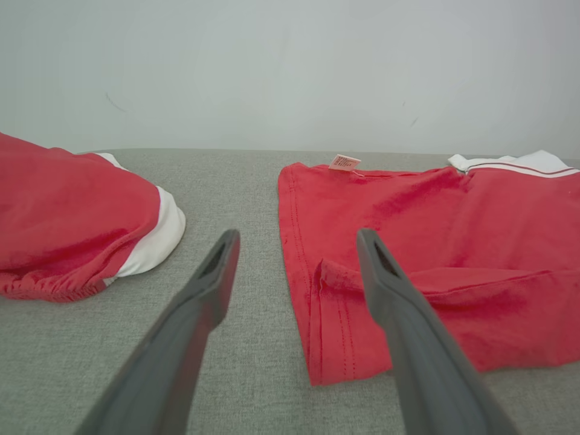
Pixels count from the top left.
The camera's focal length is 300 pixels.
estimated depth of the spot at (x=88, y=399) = 15.9 cm
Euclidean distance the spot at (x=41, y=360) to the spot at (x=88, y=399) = 4.2 cm
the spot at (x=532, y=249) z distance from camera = 24.4 cm
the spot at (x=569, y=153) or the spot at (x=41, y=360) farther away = The spot at (x=569, y=153)
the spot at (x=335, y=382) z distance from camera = 16.4 cm
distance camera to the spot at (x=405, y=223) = 26.8 cm
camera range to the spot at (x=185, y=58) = 48.6 cm
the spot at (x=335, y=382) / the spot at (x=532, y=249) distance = 20.8 cm
